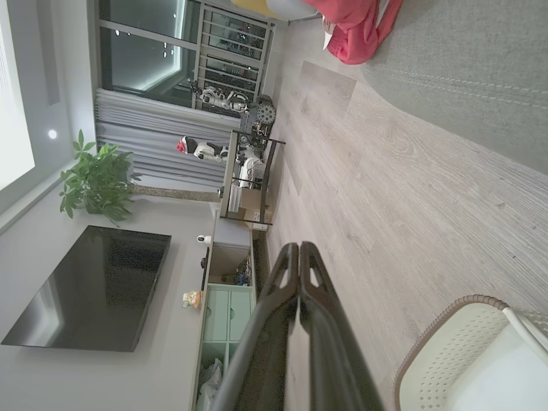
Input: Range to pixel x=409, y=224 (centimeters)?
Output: It's 74.3 centimeters away.
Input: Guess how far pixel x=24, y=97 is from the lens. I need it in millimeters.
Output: The depth is 3061 millimeters.
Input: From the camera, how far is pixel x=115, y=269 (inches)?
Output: The depth is 99.1 inches.
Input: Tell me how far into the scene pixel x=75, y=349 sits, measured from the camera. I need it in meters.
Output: Approximately 1.932 meters.
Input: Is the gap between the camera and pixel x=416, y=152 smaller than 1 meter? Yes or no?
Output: Yes.
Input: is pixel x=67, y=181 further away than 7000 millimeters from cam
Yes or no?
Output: No.
